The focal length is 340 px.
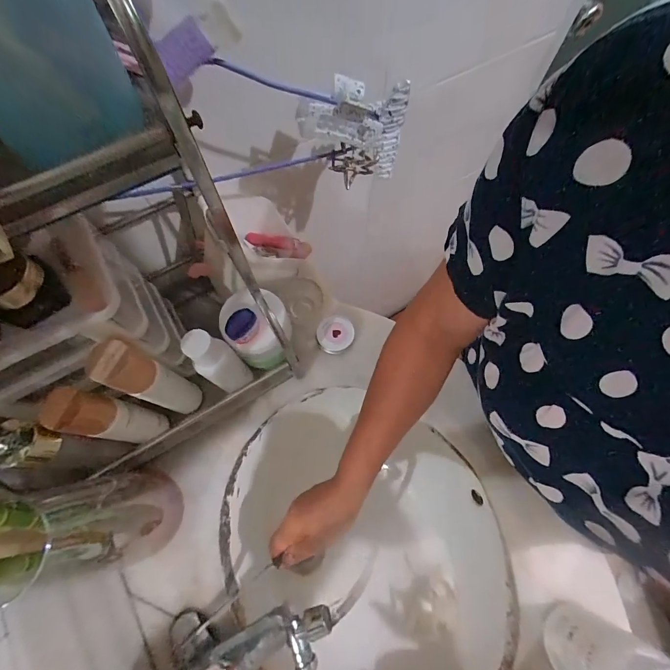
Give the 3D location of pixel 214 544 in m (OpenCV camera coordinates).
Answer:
(-0.160, 0.280, 0.456)

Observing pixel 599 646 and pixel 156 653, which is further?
pixel 156 653

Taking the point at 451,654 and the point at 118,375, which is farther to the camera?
the point at 451,654

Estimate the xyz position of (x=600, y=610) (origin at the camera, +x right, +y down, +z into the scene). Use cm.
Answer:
(30.4, 31.5, 39.0)

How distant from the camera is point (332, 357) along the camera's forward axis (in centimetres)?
51.2

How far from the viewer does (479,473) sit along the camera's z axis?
0.473m

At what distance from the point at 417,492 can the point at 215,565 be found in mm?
311

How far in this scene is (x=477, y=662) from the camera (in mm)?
427

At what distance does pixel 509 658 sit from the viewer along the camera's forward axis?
40.6cm

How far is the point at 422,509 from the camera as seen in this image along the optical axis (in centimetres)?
54.3

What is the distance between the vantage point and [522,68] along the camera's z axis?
0.601 m

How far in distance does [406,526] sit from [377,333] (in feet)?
1.049

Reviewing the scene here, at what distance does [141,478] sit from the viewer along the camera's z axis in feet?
1.312

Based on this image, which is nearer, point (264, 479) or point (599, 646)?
point (599, 646)

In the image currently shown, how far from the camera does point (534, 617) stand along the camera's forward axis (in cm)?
40.6

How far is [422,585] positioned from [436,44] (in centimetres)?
76.9

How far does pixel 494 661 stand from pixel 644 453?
371 millimetres

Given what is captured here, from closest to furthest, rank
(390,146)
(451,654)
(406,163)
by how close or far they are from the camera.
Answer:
(390,146), (451,654), (406,163)

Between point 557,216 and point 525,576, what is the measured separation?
1.471 ft

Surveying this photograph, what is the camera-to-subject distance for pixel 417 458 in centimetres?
55.3

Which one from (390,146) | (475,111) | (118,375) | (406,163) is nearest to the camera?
(118,375)

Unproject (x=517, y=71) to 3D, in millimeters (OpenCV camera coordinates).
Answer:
(320, -463, 599)

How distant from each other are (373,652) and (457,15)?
879 mm
